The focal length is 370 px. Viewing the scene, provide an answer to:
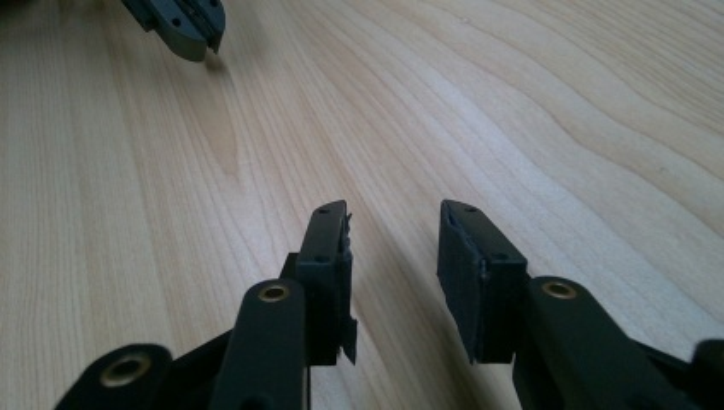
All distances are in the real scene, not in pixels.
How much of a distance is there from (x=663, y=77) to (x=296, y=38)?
0.143m

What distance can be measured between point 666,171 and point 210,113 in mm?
167

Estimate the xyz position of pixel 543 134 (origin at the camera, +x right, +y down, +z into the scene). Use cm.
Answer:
(6.1, -2.4, 12.3)

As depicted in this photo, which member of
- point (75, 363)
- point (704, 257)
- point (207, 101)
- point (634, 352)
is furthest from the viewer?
point (207, 101)

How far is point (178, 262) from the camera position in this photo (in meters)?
0.131

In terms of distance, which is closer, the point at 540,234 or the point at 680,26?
the point at 540,234

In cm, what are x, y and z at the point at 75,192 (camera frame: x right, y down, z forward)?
(-12.2, -0.6, 15.7)

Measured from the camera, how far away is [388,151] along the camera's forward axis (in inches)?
5.21

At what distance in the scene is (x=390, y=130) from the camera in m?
0.136

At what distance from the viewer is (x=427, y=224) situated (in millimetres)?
117

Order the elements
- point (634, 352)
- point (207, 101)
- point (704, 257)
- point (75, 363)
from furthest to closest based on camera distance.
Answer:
point (207, 101), point (75, 363), point (704, 257), point (634, 352)

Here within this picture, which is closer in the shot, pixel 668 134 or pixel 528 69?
pixel 668 134

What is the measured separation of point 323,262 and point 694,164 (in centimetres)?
11.4

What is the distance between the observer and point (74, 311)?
0.131 meters

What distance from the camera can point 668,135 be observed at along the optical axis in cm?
11.4

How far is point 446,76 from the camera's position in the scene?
14.2cm

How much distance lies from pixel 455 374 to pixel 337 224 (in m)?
0.052

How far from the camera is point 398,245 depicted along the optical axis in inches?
4.59

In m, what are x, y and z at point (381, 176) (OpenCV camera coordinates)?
(0.007, -0.010, 0.128)

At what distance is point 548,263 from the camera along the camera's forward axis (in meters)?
0.105

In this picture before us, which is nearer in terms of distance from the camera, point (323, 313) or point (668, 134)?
point (323, 313)

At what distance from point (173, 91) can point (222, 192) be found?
6.8 centimetres

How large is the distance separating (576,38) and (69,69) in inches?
9.68
